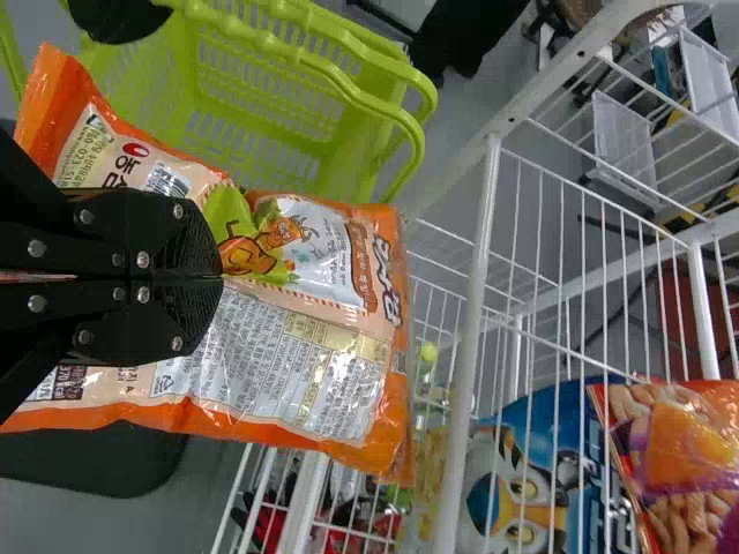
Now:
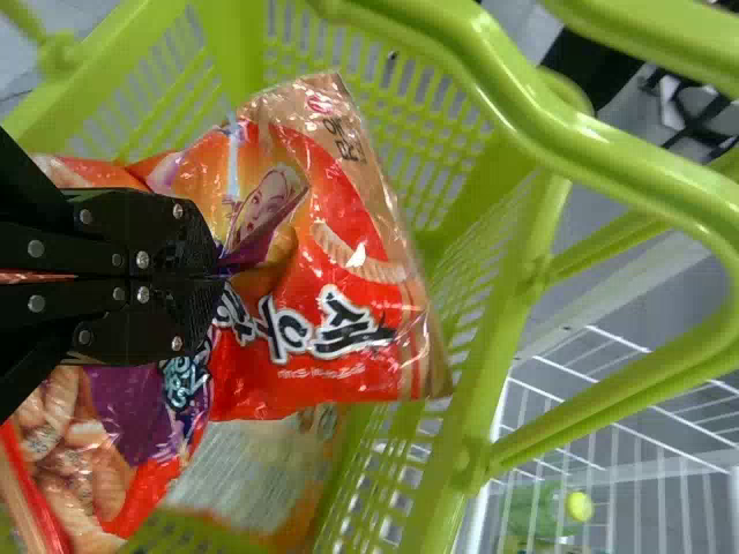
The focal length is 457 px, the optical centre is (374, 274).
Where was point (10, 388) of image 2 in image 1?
on the gripper
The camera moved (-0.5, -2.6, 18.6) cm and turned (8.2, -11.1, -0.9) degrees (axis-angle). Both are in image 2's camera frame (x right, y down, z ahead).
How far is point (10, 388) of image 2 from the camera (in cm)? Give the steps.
In image 1: it moves with the camera, so can't triangulate
Depth ≈ 9.4 cm
